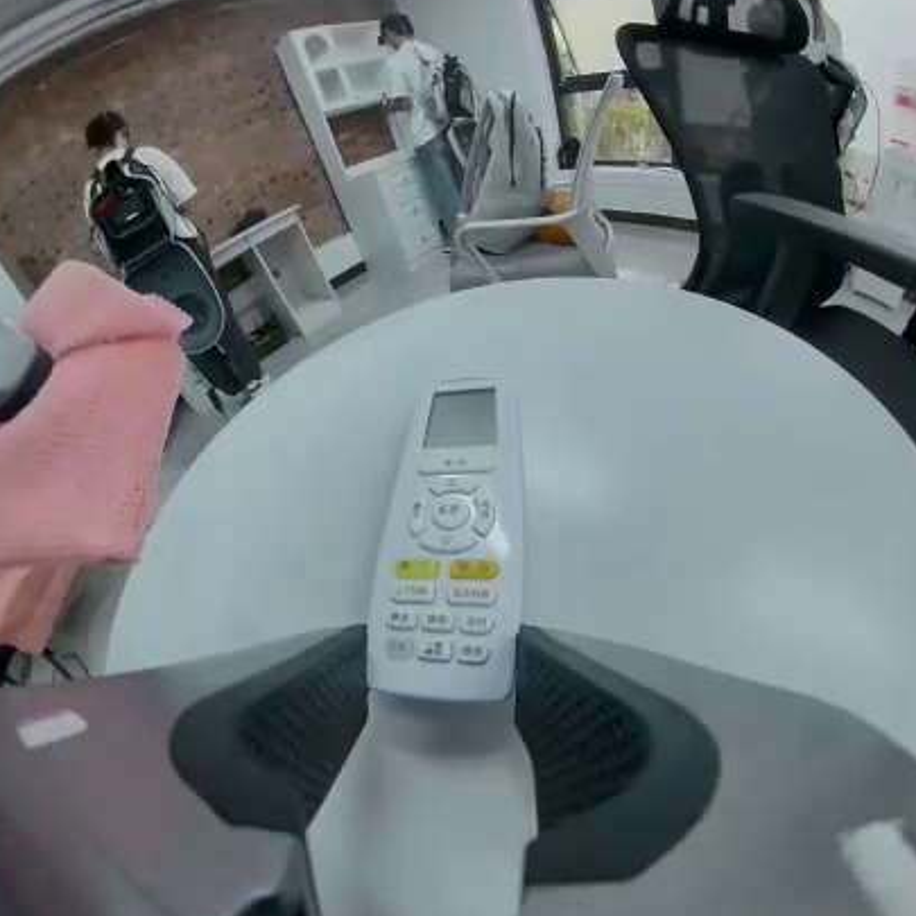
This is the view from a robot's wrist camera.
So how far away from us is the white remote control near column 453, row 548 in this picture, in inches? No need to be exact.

5 in.

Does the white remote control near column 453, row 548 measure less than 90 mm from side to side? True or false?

True.

